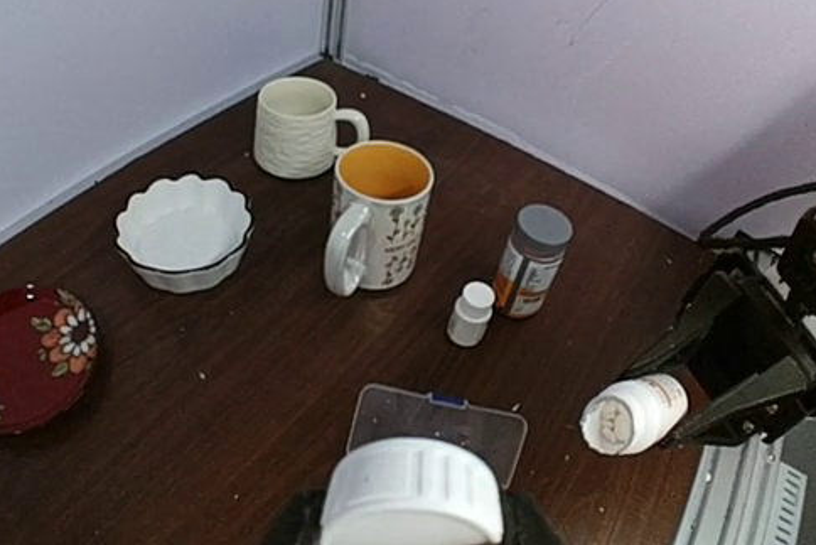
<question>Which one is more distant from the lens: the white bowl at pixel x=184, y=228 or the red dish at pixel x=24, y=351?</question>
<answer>My answer is the white bowl.</answer>
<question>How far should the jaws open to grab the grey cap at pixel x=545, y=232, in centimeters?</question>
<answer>Probably around 5.0 centimeters.</answer>
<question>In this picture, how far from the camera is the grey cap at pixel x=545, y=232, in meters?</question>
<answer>That's 0.487 meters.</answer>
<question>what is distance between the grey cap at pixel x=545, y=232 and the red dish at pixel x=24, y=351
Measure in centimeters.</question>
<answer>The distance is about 48.0 centimeters.</answer>
